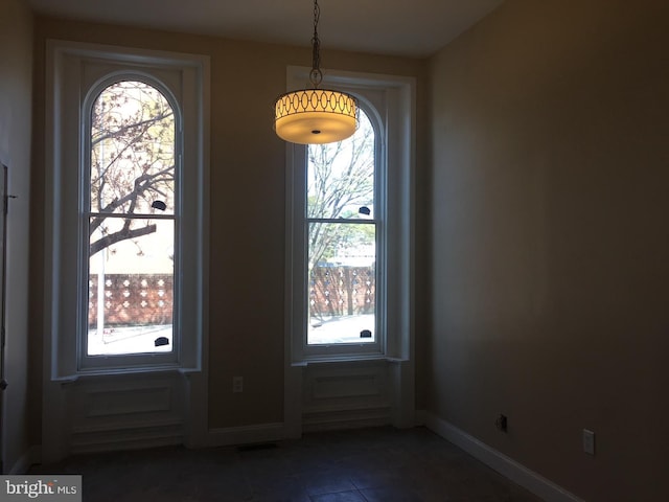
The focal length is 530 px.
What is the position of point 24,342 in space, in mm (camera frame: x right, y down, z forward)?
(-1905, 562, 3289)

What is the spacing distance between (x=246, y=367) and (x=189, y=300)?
0.63 m

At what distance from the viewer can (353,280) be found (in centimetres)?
421

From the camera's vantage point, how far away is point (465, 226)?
3.71 meters

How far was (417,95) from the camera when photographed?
4.21 meters

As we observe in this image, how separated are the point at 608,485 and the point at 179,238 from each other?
9.82 feet

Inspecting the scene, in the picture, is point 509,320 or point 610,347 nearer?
point 610,347

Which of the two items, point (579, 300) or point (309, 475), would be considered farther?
point (309, 475)

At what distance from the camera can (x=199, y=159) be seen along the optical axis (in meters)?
3.82

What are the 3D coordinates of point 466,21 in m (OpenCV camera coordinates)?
(0.88, -1.53, 3.57)

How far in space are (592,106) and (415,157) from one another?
168cm

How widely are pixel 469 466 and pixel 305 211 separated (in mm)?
2106

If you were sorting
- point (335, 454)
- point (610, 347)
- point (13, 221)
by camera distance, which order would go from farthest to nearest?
point (335, 454), point (13, 221), point (610, 347)

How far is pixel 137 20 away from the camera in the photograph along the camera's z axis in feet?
11.6

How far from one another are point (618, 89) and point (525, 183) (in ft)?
2.48

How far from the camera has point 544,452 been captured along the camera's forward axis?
9.64 feet

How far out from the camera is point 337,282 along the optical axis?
4.18 metres

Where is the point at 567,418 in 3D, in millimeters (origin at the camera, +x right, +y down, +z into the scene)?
(1209, 872, 2781)

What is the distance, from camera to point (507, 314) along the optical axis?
3.25 metres

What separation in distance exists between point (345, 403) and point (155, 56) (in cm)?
288

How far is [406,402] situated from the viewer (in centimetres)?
414

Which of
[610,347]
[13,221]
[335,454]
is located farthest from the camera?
[335,454]

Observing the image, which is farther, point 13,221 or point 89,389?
point 89,389
